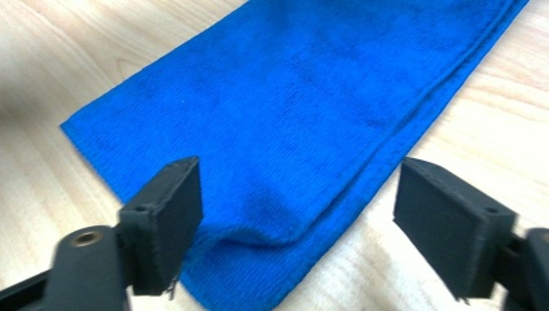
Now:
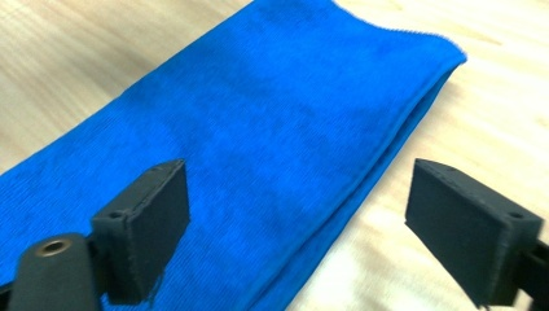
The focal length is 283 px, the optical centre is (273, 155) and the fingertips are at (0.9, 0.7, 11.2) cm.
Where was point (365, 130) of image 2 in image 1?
[459, 30]
